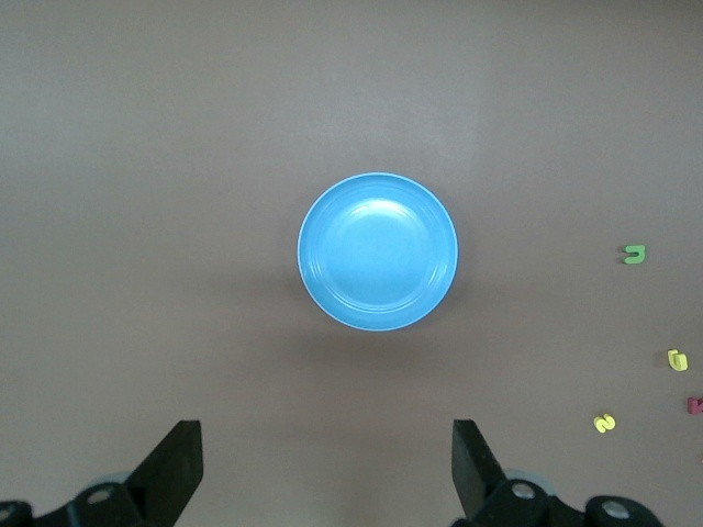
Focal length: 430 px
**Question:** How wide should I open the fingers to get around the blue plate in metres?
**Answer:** Roughly 0.199 metres.

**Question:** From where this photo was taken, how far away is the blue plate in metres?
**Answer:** 0.543 metres, roughly.

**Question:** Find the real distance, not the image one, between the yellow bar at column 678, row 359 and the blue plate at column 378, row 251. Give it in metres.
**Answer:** Approximately 0.413 metres.

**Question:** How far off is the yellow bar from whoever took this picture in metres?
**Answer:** Maybe 0.547 metres.

